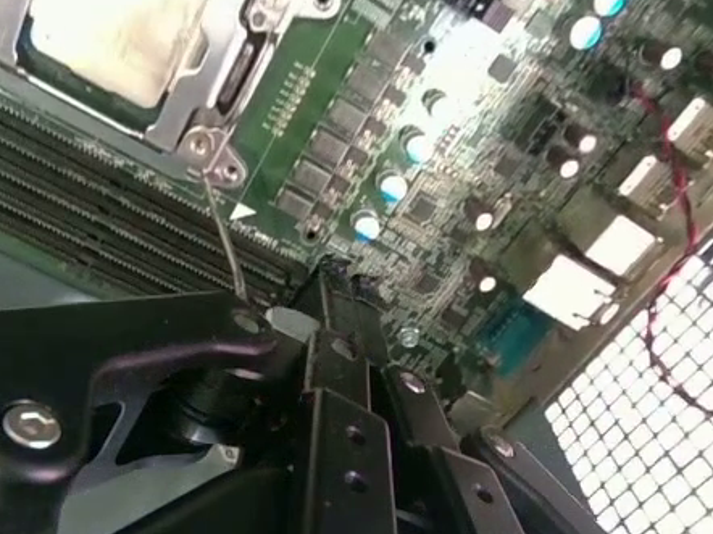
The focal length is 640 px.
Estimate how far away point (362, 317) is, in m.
0.144
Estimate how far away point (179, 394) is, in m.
0.108
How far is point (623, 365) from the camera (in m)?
0.177
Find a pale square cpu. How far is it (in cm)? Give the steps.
Position in the image: (112, 20)
Edges: (31, 31), (184, 31)
Size in pixels = 184 - 31 = 153 px
Actual size ~ 4.2 cm
Distance from the camera = focal length * actual size / size in pixels = 640 * 4.2 / 153 = 17.6 cm
